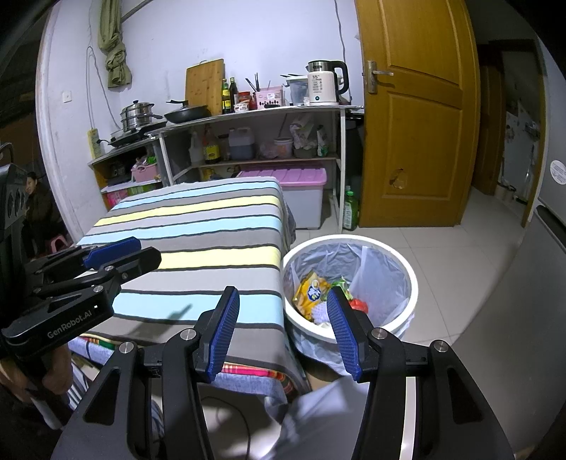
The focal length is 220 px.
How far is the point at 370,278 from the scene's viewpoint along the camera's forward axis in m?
0.43

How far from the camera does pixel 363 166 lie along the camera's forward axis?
1091mm

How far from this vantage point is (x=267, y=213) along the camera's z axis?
456 mm

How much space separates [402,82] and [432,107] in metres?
0.23

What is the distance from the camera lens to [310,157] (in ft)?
4.20

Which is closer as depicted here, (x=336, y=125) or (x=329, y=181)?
(x=336, y=125)

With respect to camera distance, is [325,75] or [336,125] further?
[336,125]

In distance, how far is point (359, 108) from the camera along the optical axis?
0.84m

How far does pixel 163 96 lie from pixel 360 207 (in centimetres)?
167.0

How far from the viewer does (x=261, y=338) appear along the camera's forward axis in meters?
0.22

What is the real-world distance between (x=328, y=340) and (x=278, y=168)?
123.5cm

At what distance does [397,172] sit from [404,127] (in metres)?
0.27

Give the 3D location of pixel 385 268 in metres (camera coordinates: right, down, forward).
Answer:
(0.207, 0.060, 0.398)

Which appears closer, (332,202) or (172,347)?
(172,347)

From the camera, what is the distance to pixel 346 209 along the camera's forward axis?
121.6 centimetres

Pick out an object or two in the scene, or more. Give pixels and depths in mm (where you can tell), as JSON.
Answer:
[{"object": "striped table", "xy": [198, 226], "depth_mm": 435}, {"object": "yellow snack packet", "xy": [310, 292], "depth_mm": 442}, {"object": "white round bin", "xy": [400, 262], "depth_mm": 359}, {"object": "grey fridge", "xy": [545, 248]}]

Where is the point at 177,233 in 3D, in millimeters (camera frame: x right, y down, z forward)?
(-219, -10, 423)

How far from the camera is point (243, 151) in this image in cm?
132.7
